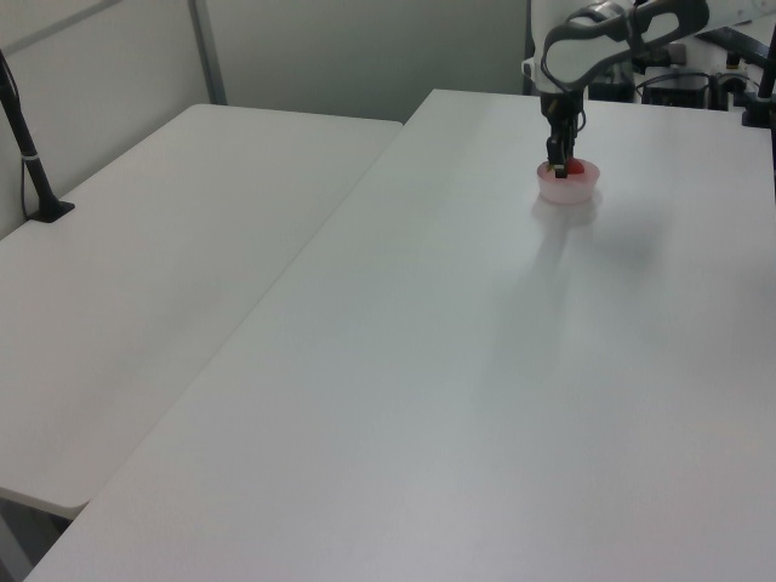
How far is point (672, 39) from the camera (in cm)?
102.0
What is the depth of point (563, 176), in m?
1.382
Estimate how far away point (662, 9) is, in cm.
100.3
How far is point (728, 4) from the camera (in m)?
0.974
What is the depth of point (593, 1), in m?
1.158
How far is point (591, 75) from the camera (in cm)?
111.6
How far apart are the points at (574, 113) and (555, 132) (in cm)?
4.5
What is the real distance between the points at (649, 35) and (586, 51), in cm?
9.4
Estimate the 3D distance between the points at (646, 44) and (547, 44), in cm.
15.7
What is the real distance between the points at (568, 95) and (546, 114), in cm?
5.2
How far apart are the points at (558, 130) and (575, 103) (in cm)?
5.5
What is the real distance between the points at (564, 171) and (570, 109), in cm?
12.7
